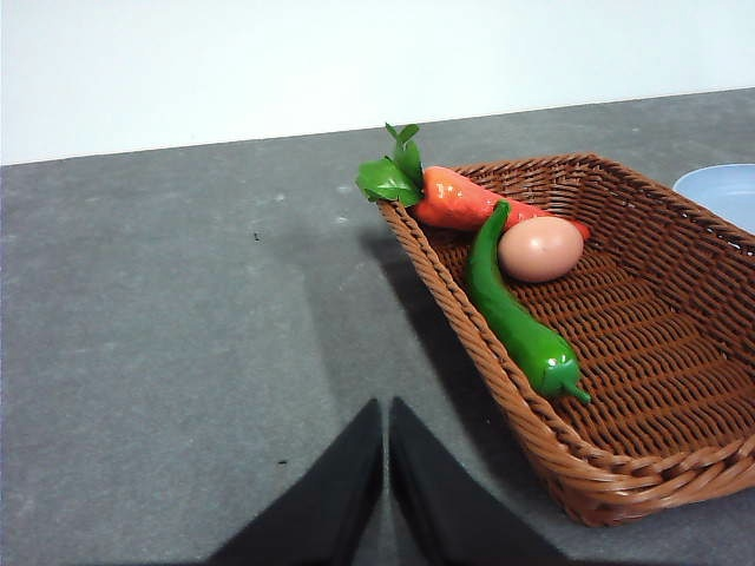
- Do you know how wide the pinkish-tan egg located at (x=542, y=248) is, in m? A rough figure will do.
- Around 0.06 m across.
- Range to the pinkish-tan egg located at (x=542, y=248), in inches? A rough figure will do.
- The camera is 14 in from the pinkish-tan egg located at (x=542, y=248).
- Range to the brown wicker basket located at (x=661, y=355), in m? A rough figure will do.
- Estimated at 0.31 m.
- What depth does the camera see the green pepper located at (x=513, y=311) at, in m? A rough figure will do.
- That's 0.29 m.
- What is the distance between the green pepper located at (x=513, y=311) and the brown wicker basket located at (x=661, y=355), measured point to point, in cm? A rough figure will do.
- Somewhere around 9 cm.
